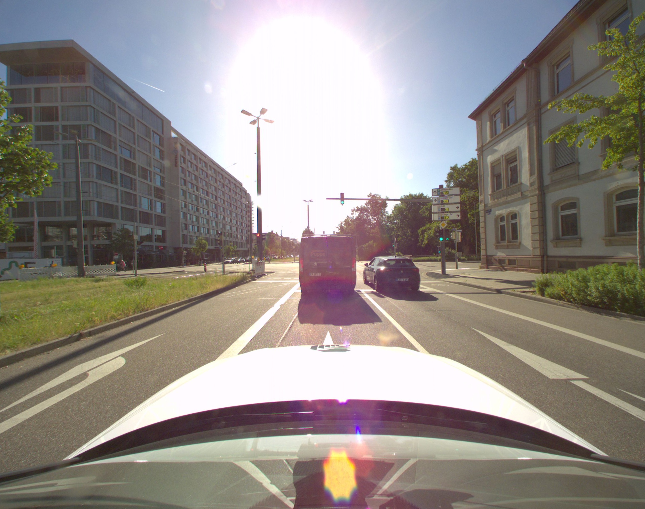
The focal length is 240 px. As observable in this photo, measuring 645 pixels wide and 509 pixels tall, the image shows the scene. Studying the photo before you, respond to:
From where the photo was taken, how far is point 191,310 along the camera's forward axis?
21.8ft

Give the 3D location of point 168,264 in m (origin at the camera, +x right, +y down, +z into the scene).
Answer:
(-32.10, 2.23, 48.95)

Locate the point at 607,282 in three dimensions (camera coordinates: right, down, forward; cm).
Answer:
(698, 72, 600)

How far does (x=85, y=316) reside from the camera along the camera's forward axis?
5401 mm

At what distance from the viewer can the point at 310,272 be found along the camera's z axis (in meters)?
8.30

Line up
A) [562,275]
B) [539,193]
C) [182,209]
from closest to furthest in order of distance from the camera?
1. [562,275]
2. [539,193]
3. [182,209]

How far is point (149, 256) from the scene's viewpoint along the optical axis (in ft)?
172

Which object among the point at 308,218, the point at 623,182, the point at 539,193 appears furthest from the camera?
the point at 308,218

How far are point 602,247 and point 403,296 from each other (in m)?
10.1

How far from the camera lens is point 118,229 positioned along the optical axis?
40257 mm

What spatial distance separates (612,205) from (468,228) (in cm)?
3322

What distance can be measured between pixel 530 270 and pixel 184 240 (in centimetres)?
6716

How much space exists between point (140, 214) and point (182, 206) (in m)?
11.5

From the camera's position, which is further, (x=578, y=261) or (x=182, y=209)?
(x=182, y=209)

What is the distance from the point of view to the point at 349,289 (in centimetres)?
900

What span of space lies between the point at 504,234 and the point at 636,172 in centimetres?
1164

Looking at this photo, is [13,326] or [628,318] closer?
[13,326]

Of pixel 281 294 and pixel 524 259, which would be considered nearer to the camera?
pixel 281 294

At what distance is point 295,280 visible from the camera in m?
14.4

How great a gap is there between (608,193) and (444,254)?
26.2 meters

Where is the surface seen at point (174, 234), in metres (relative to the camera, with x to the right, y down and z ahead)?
(-37.08, -4.35, 58.62)

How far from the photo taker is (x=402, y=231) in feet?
234

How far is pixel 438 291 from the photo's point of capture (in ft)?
31.6
